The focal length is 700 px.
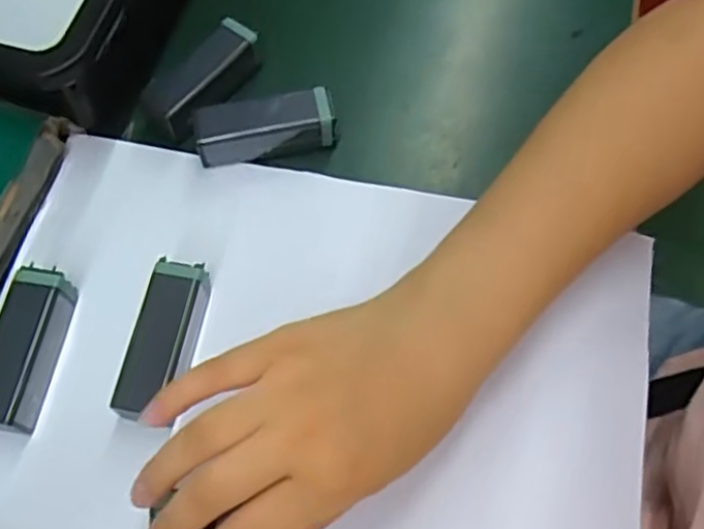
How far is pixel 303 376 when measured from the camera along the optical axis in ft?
0.876

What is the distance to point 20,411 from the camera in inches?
12.70

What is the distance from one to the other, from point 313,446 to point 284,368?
0.105 ft

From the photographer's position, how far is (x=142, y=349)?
12.74 inches

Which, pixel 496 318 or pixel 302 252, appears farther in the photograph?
pixel 302 252

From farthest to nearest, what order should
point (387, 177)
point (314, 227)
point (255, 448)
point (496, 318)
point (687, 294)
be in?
point (687, 294) → point (387, 177) → point (314, 227) → point (496, 318) → point (255, 448)

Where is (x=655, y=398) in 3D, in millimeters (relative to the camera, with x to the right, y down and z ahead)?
(184, 81, 440)

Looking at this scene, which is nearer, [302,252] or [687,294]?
[302,252]

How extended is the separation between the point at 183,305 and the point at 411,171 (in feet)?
0.657

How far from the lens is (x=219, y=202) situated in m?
0.385

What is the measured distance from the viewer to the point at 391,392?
27.2cm

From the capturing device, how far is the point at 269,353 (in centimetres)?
27.8

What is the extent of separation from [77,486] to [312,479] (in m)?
0.134

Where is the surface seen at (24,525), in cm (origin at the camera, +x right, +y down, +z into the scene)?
(-14.8, 11.8, 30.8)

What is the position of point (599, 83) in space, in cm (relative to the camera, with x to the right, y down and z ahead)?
(11.1, -8.2, 32.5)

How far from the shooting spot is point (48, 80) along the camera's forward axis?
331mm

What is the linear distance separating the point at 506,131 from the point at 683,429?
20.4 cm

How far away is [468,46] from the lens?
429mm

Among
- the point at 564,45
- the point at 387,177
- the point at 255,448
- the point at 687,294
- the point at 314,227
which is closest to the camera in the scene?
the point at 255,448

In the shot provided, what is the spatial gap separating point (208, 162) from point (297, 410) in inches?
6.95

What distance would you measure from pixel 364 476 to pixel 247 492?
44 millimetres

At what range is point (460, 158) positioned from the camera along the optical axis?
46.0 centimetres
